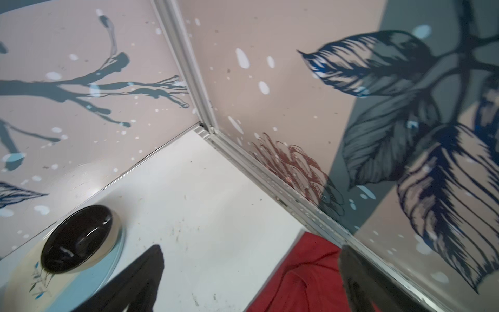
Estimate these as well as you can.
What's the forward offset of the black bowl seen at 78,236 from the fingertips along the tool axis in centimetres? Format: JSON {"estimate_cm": 17.9}
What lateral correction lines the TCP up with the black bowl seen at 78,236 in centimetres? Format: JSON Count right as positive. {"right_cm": -34.6}
